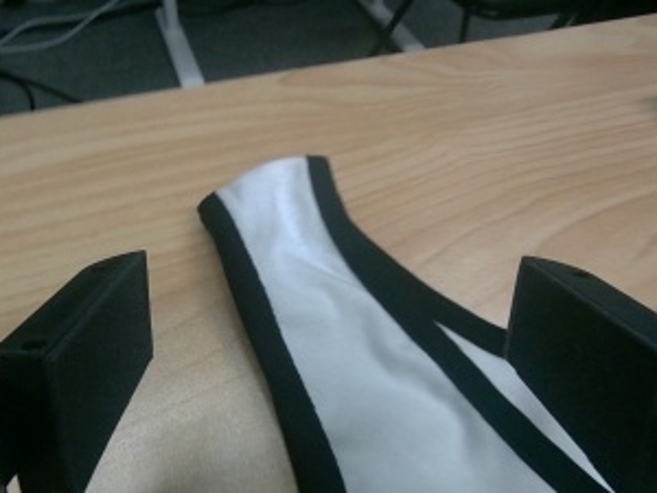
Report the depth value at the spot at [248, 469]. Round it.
It's 12 centimetres away.
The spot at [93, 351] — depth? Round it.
Looks like 7 centimetres.
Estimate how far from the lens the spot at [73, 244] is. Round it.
Somewhere near 15 centimetres.
